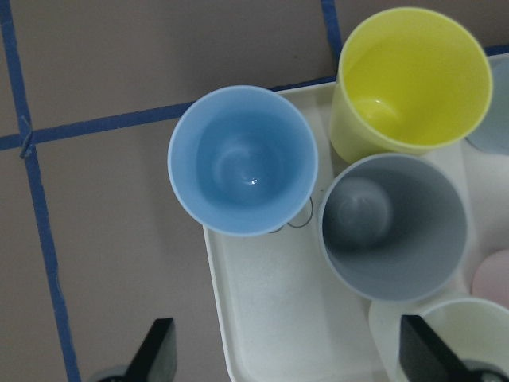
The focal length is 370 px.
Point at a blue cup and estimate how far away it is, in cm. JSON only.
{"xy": [242, 160], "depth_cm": 26.3}
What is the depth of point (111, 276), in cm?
27.2
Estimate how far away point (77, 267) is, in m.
0.272
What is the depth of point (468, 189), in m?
0.264
